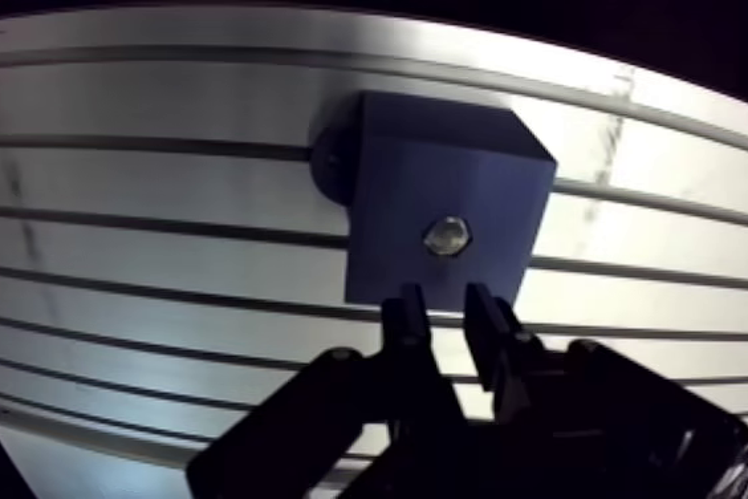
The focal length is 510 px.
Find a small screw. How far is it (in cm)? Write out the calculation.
Pixel: (448, 234)
Endpoints: (432, 252), (464, 220)
Span in the image = √((464 − 432)² + (252 − 220)²) = 45 px
True span ≈ 1.8 cm
Distance = focal length × true span ÷ span in the image = 510 × 1.8 ÷ 45 = 20.4 cm
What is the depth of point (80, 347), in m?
0.34
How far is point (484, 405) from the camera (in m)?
0.35
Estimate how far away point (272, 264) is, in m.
0.29
